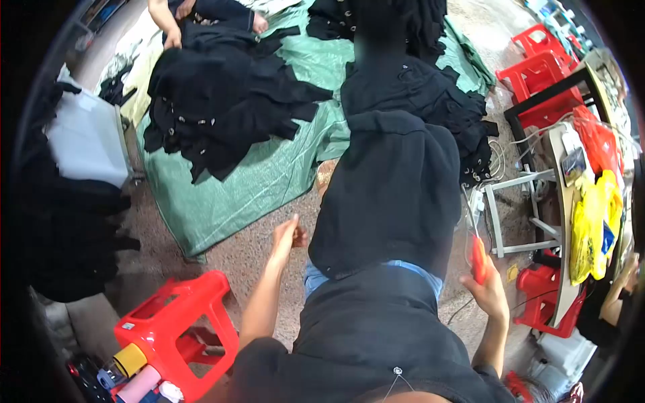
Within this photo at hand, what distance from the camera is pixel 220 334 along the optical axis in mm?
573

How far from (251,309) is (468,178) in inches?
36.12

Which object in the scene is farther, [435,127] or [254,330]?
[435,127]

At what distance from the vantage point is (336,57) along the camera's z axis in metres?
0.763

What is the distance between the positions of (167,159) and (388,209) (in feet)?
3.239

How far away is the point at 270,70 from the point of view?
606 millimetres

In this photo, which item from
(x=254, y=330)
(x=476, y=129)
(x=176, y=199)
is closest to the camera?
(x=254, y=330)

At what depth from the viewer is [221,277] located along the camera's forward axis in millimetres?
741

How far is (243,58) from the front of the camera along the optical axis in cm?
48.0

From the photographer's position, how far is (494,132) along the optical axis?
77.3cm

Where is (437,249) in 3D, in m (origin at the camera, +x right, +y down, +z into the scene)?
(0.241, 0.101, 0.422)

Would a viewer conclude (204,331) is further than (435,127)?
Yes

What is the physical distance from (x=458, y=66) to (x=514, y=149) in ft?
1.792

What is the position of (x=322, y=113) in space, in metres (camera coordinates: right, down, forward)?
(-0.037, -0.365, 0.762)

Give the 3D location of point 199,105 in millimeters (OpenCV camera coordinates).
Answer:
(-408, -307, 486)

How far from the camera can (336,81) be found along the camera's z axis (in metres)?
0.760

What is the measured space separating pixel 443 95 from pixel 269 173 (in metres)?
0.809

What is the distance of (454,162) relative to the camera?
15.56 inches

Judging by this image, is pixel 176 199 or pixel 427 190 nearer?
pixel 427 190

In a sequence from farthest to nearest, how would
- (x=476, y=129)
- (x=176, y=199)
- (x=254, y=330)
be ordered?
1. (x=176, y=199)
2. (x=476, y=129)
3. (x=254, y=330)

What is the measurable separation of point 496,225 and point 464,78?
0.760m

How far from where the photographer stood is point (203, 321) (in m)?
0.729

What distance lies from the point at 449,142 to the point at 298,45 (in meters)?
0.819
